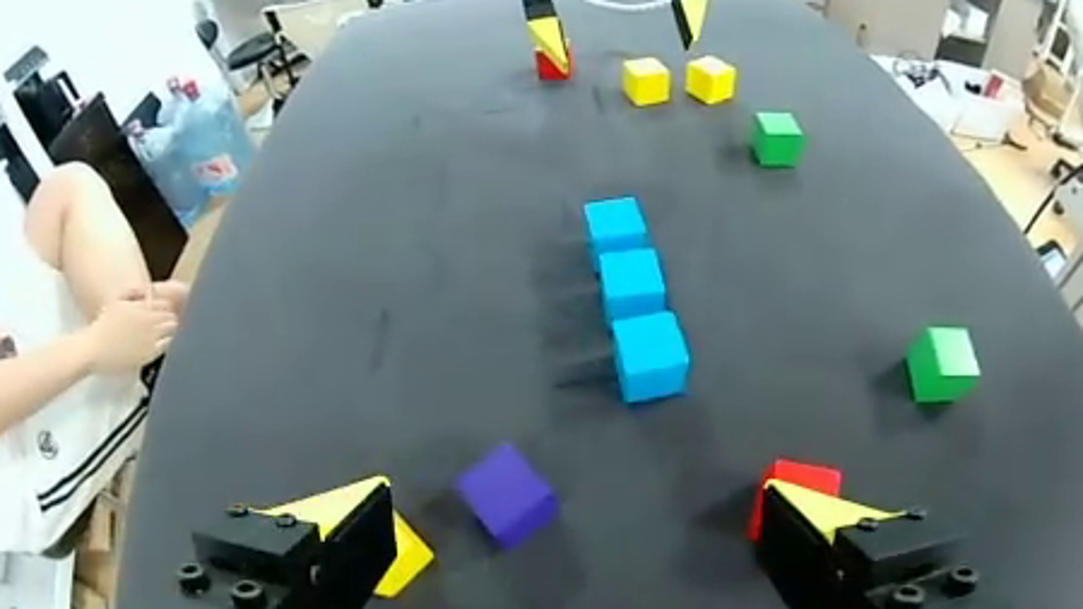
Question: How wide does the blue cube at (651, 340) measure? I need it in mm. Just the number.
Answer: 32

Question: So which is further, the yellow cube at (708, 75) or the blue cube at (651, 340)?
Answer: yellow cube

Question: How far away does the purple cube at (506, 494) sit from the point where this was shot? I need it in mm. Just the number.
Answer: 193

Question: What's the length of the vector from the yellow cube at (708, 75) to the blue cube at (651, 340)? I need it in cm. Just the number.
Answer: 27.1

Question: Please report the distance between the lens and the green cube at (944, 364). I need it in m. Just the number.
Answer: 0.210

